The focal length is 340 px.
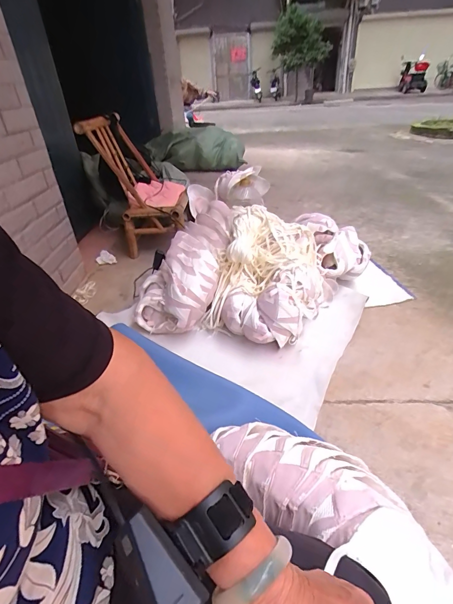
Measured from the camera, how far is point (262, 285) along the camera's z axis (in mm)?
1146

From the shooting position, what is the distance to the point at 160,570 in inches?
8.63

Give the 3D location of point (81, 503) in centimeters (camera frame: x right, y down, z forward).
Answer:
(-12.6, 17.5, 29.9)

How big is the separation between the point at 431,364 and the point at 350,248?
1.640 ft

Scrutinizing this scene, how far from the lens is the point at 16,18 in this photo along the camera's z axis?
1.273 meters

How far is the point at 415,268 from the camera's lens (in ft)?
5.055

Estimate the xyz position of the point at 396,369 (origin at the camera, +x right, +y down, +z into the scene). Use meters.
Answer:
(0.503, 0.201, 1.017)

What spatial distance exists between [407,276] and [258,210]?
0.772 meters

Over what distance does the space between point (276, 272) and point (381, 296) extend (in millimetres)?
499

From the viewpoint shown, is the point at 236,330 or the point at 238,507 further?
the point at 236,330

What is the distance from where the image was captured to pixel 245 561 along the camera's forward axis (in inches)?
9.19

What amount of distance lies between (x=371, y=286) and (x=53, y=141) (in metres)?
1.581

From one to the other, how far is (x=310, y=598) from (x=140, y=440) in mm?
158

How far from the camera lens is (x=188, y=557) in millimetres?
231

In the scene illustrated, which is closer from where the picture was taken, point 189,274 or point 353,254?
point 189,274

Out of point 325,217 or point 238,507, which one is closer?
point 238,507

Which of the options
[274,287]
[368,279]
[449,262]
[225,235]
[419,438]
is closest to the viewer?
[419,438]

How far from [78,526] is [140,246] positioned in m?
1.455

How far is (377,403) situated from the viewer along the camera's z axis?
3.007ft

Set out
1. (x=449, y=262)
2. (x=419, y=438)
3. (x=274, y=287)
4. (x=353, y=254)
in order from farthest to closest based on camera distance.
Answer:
(x=449, y=262)
(x=353, y=254)
(x=274, y=287)
(x=419, y=438)

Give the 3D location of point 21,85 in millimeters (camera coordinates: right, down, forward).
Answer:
(-632, -669, 1060)

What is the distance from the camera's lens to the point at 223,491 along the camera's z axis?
0.252 meters

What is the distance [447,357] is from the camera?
1.069 m
